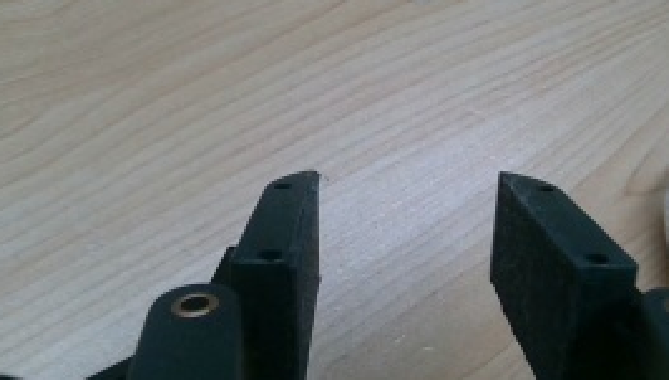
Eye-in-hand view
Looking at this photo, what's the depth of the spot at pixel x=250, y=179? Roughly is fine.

17 centimetres

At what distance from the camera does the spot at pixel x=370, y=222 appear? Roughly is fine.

16 centimetres

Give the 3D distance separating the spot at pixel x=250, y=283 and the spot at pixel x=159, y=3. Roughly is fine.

17 centimetres

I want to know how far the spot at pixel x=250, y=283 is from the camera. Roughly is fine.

7 centimetres

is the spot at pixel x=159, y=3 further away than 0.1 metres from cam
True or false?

true

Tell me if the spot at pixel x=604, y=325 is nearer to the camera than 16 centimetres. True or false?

true

